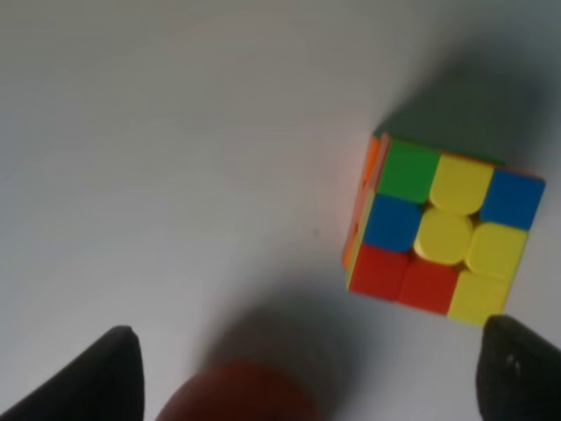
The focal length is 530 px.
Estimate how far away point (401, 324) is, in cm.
25.8
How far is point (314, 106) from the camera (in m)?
0.24
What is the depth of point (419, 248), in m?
0.20
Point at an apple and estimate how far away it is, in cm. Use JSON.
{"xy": [237, 399], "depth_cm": 20.6}
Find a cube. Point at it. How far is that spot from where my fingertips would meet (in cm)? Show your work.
Where the fingertips would meet: pixel (300, 343), depth ≈ 12.4 cm
Cube: pixel (443, 231), depth ≈ 19.4 cm
Ahead = object depth - fingertip depth = 19.4 - 12.4 = 7.0 cm
Right of the fingertips ≈ 5.4 cm
Down from the fingertips ≈ -2.4 cm
Total distance = sqrt(ahead^2 + right^2 + down^2) = sqrt(7.0^2 + 5.4^2 + (-2.4)^2) = 9.2 cm
